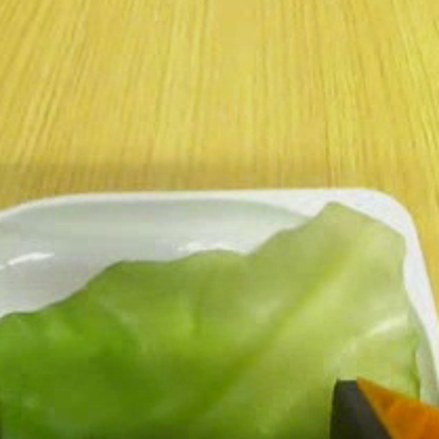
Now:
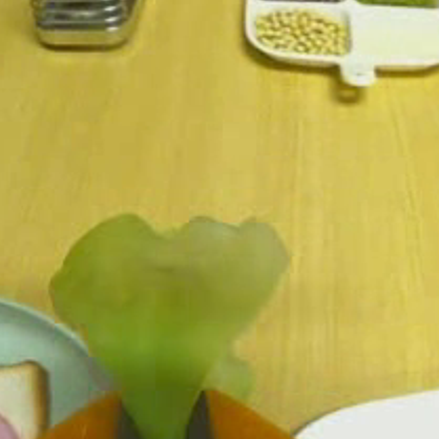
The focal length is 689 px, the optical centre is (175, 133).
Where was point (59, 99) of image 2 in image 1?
out of view
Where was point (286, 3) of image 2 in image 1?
out of view
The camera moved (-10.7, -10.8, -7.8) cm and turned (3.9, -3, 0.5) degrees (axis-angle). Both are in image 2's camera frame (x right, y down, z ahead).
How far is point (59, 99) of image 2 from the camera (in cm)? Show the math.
Match in image 1: out of view, so can't triangulate
Estimated depth ≈ 48.6 cm
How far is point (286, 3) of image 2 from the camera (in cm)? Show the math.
Match in image 1: out of view, so can't triangulate
Estimated depth ≈ 52.4 cm
